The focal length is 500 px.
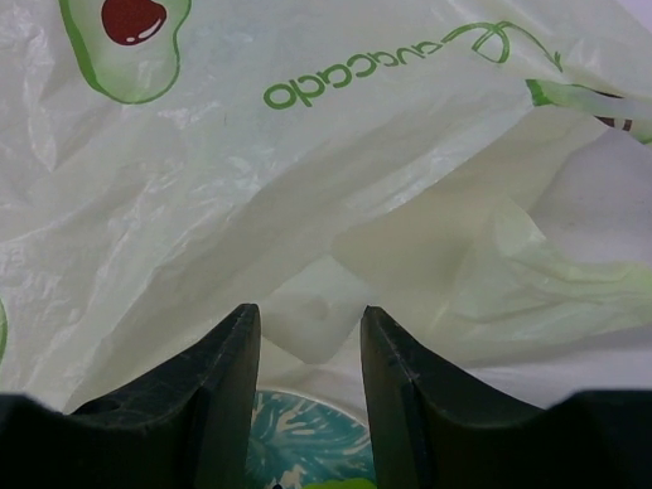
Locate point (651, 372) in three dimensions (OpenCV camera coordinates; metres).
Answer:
(0.130, 0.051, 0.200)

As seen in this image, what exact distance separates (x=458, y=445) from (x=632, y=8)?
0.274m

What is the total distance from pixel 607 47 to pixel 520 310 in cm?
11.4

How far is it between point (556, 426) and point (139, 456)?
0.040 metres

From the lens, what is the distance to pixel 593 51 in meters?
0.204

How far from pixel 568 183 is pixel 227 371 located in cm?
18.8

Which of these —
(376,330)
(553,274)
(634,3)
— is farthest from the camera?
(634,3)

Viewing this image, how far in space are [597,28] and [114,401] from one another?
229 millimetres

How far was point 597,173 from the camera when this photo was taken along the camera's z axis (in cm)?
22.4

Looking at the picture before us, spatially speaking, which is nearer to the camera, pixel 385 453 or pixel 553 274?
pixel 385 453

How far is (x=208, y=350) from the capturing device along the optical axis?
104mm

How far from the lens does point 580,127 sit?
21.2 cm

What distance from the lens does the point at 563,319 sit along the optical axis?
19.5 cm

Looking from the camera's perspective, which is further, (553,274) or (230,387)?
(553,274)

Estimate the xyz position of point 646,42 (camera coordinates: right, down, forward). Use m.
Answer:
(0.134, -0.085, 0.211)

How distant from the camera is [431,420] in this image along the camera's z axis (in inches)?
2.63

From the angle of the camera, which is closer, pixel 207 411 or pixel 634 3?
pixel 207 411

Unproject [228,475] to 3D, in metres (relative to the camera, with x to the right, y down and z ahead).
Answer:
(-0.020, 0.047, 0.100)

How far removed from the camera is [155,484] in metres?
0.056

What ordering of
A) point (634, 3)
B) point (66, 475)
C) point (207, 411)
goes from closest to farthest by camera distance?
point (66, 475) → point (207, 411) → point (634, 3)

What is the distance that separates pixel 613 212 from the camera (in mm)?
221

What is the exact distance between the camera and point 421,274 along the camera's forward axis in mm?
206

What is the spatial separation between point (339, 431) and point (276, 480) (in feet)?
0.136
